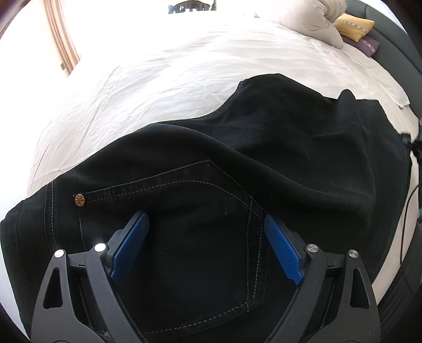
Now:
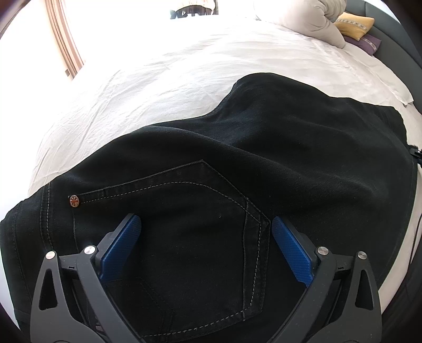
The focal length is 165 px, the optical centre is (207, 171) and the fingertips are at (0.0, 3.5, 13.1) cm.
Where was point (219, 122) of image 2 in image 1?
[223, 124]
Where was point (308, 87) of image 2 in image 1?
[311, 91]
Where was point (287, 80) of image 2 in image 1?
[293, 84]
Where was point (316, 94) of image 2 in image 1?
[319, 99]
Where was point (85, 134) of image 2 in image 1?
[86, 131]
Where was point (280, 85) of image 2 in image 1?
[285, 90]
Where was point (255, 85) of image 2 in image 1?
[262, 89]
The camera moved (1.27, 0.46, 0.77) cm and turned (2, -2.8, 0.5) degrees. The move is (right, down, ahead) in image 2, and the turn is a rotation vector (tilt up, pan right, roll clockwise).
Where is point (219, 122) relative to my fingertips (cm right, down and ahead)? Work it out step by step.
Same point in image 1: (223, 124)
Lens distortion: small
Without the rotation = (223, 124) rotated by (-2, 2.8, -0.5) degrees = (231, 130)
Shift in x = 231 - 219 = 12 px
Pixels from centre = 231 - 207 = 24 px
Depth = (focal length · move right - pixels from centre · move ahead) / shift = (165 · 1.27 - 24 · 0.77) / 12 = (209.55 - 18.48) / 12 = 191.07 / 12 = 15.9 cm
Right of the camera ≈ 1.2 cm
Down from the camera ≈ -4.9 cm
Offset = (right, down, depth) - fingertips = (1.2, -4.9, 15.9) - (0.0, 3.5, 13.1) = (1.2, -8.4, 2.8) cm
Between the fingers? no
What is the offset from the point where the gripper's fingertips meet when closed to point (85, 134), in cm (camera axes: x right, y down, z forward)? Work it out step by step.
Same point in image 1: (86, 131)
Lens distortion: too large to triangulate
Depth by eye ≈ 18.8 cm
Right of the camera ≈ -17.9 cm
Down from the camera ≈ -5.3 cm
Offset = (right, down, depth) - fingertips = (-17.9, -5.3, 18.8) - (0.0, 3.5, 13.1) = (-17.9, -8.8, 5.7) cm
Between the fingers? no
